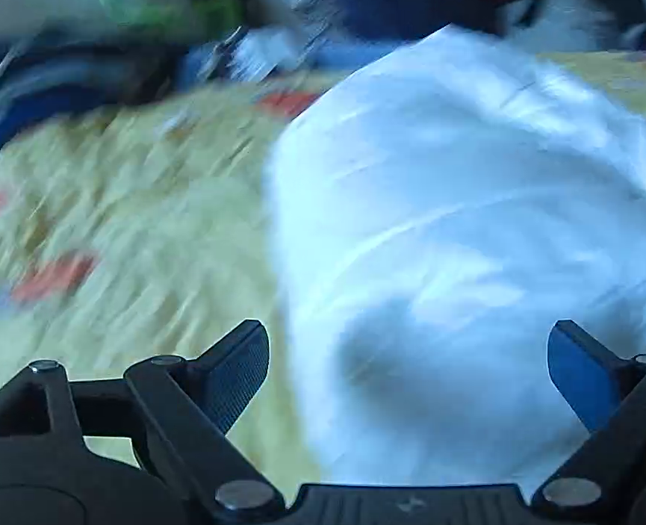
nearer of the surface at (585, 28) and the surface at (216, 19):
The surface at (585, 28)
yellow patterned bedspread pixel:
(65, 236)
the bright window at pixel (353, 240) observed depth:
Bright window not visible
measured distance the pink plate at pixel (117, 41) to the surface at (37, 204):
Not in view
